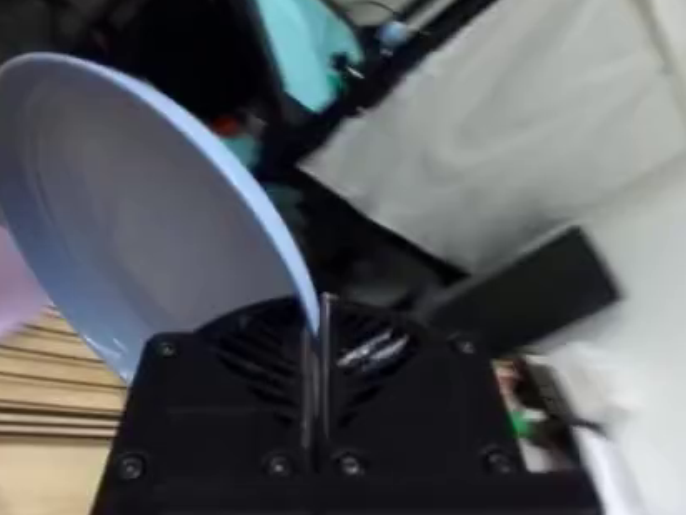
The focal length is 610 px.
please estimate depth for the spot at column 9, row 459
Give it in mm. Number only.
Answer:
515
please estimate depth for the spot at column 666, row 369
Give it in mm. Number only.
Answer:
1805
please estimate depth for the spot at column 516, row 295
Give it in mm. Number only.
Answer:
2077
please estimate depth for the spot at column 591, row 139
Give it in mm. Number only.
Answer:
1914
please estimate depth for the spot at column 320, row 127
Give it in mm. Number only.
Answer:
1653
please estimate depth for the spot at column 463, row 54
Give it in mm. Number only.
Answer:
1598
